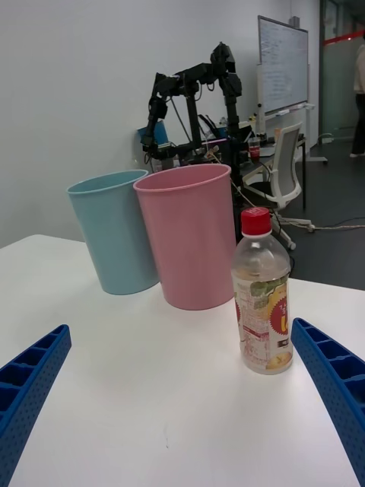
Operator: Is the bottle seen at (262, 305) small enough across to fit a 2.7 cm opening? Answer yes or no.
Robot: no
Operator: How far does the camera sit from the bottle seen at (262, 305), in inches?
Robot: 13.1 in
